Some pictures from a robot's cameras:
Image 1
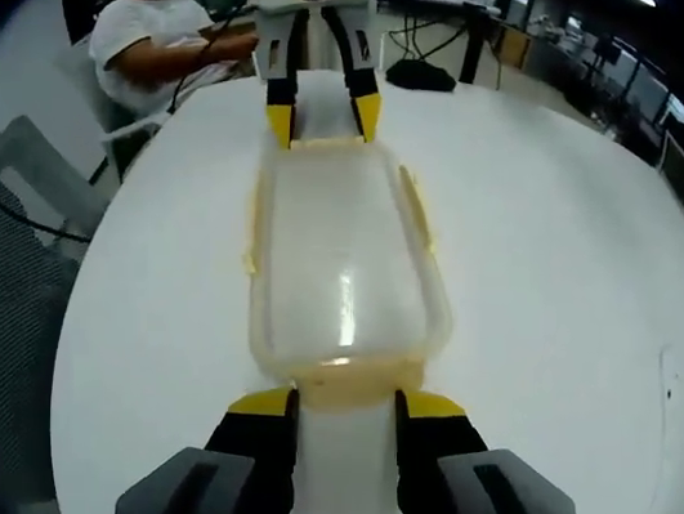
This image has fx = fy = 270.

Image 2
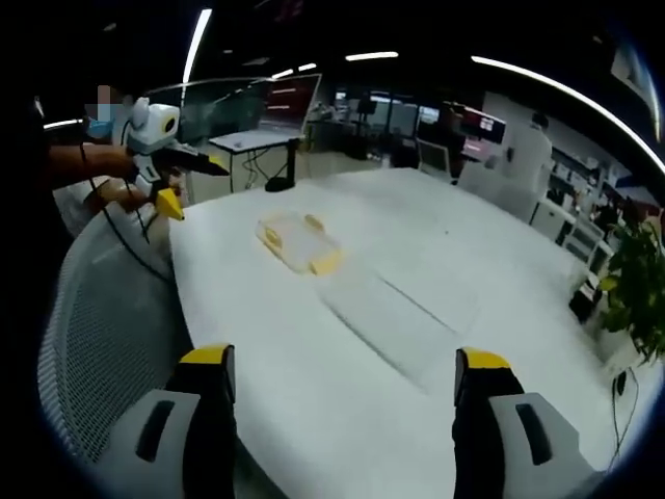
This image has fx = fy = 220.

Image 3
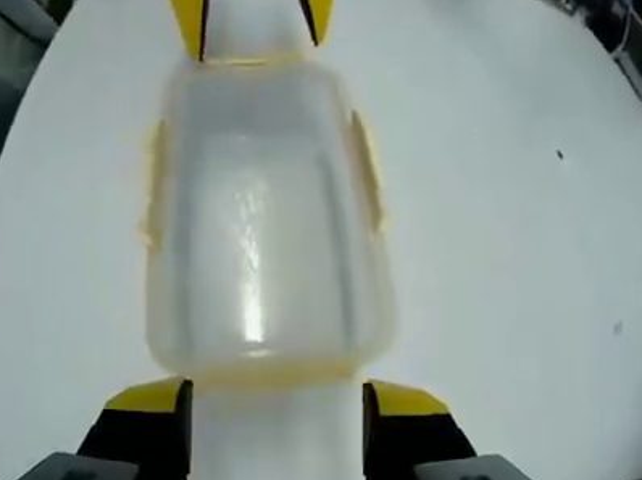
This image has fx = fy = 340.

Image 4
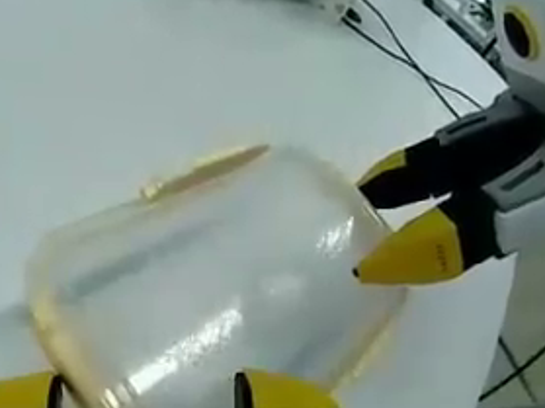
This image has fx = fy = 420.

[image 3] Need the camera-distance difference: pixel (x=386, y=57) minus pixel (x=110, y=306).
126mm farther.

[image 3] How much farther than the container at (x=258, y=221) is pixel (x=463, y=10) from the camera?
Approximately 179mm.

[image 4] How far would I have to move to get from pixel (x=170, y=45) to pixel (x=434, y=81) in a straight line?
I get 592mm.

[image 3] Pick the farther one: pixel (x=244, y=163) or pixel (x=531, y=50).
My answer is pixel (x=531, y=50).

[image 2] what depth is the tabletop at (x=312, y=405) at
Close to 185mm.

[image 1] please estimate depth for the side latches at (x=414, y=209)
Estimated at 188mm.

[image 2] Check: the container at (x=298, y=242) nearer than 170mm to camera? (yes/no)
No

